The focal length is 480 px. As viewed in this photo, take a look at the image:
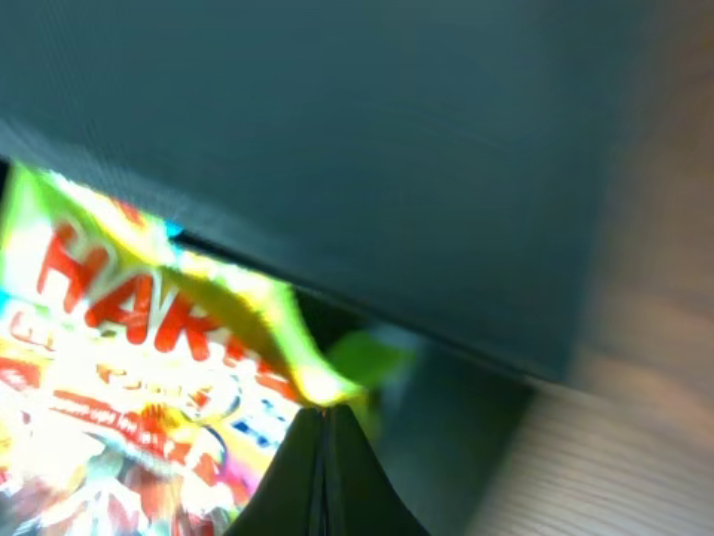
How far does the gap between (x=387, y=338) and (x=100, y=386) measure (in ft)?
0.303

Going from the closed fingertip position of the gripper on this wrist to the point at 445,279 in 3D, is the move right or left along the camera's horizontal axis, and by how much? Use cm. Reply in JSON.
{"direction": "right", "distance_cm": 3.7}

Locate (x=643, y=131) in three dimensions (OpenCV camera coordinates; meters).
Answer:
(0.097, -0.047, 0.172)

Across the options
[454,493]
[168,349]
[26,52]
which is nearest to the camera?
[26,52]

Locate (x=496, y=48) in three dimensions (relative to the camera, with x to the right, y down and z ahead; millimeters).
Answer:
(45, -71, 160)

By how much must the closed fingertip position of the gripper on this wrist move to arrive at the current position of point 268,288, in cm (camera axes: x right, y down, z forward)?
(-1.9, -2.8, 5.0)

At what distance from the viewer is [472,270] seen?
169mm

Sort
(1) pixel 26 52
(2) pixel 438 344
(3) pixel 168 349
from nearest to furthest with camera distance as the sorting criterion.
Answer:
(1) pixel 26 52 → (3) pixel 168 349 → (2) pixel 438 344

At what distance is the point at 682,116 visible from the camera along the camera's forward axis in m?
0.173

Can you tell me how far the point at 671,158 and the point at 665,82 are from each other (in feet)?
0.084

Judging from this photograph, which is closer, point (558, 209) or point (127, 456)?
point (127, 456)

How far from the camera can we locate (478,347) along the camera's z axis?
173mm

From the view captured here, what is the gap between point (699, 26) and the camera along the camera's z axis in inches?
6.60

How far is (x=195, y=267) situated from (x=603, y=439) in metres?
0.164

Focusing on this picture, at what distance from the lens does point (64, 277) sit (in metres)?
0.133

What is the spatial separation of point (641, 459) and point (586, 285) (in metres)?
0.074

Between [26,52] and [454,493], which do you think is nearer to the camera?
[26,52]

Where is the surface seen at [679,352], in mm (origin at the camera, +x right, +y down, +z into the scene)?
(119, 31, 188)

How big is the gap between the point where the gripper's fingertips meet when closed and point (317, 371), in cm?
4.9

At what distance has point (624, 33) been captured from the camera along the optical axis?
0.541 ft

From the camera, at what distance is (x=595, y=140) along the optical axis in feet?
0.559

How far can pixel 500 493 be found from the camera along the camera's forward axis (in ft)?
0.625

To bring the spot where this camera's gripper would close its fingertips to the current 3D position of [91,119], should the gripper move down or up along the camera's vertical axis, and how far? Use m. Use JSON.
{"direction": "up", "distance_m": 0.061}

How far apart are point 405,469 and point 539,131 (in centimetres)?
13.0

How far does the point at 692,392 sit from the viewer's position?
192 mm

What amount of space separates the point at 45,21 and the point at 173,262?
0.237 ft

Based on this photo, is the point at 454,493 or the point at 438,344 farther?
the point at 454,493
